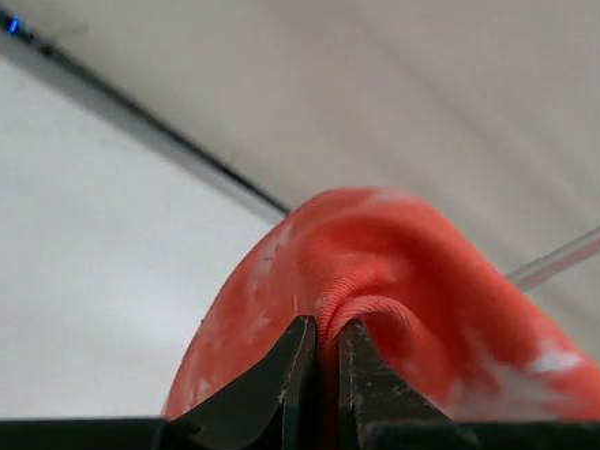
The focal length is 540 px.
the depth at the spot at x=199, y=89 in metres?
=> 0.674 m.
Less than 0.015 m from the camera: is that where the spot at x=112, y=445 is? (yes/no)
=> No.
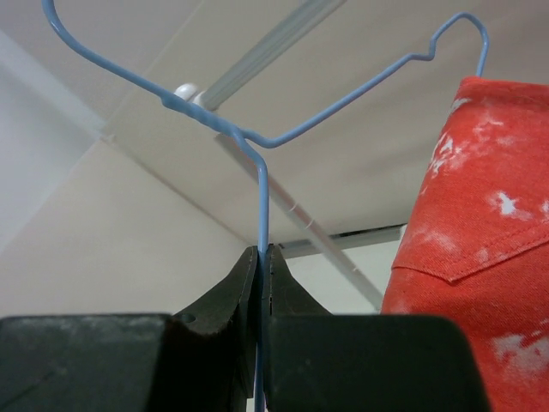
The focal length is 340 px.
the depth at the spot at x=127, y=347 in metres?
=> 0.032 m.
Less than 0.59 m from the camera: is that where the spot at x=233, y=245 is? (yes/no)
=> No.
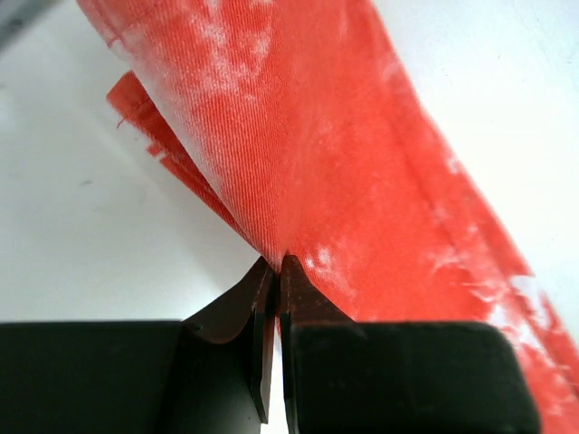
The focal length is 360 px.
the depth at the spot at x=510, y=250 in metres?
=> 0.246 m.
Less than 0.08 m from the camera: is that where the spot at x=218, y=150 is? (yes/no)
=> No.
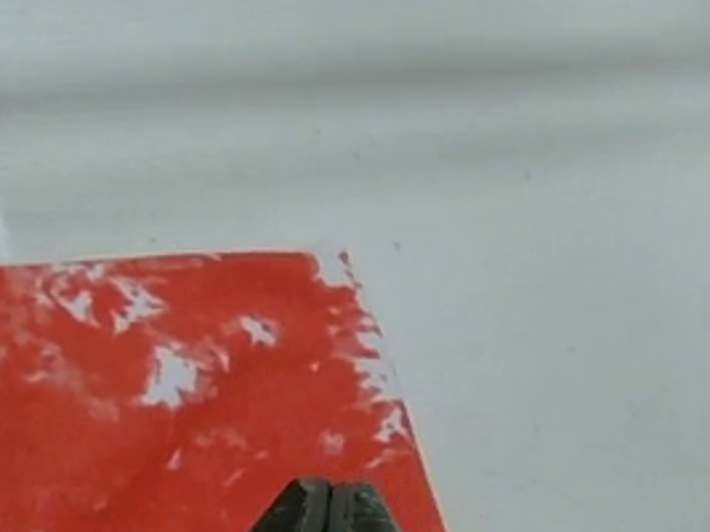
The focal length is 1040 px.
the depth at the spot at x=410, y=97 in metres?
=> 0.478 m.
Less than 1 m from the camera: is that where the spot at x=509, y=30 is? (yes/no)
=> Yes.
